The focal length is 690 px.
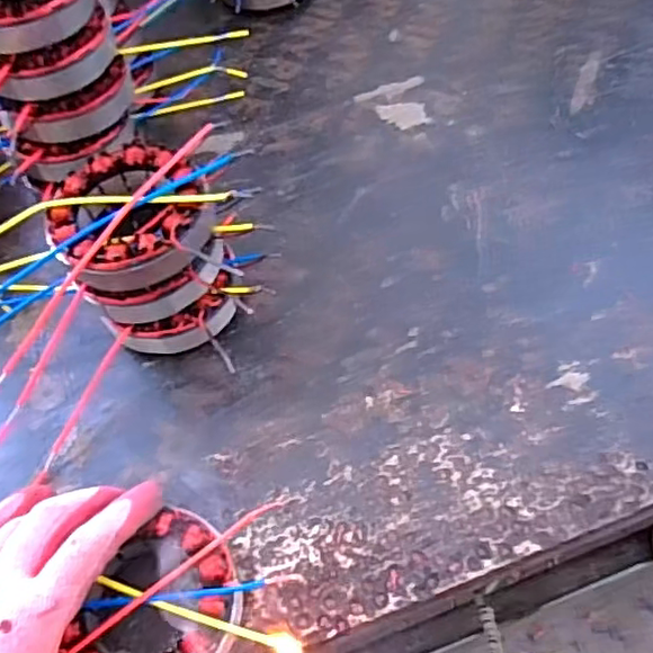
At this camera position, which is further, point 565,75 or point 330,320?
point 565,75

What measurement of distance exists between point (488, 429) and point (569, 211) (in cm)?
17.1

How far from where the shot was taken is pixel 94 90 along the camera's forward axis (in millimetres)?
426

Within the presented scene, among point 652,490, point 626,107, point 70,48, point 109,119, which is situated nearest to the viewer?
point 652,490

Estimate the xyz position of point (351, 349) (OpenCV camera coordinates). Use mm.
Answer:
(15, 14, 419)

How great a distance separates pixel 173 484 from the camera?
37.6 centimetres

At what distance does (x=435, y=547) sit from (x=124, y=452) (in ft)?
0.589

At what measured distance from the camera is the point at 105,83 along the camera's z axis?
1.418ft

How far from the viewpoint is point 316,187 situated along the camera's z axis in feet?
1.628

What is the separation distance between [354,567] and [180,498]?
0.326 feet

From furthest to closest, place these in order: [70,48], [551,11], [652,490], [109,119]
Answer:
1. [551,11]
2. [109,119]
3. [70,48]
4. [652,490]

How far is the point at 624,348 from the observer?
15.82 inches

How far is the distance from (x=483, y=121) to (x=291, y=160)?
0.147 meters

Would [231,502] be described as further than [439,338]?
No

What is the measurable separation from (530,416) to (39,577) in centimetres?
25.9

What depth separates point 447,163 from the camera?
49.6cm

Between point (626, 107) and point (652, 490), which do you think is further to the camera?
point (626, 107)

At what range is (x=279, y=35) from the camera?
600mm

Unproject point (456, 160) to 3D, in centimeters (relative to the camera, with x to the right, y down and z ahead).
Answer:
(9.4, -11.9, 49.6)

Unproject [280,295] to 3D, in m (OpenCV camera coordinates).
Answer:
(-0.029, -0.020, 0.444)

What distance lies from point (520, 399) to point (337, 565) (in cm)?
13.8

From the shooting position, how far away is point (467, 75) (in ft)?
1.775

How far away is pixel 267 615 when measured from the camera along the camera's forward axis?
34.0cm
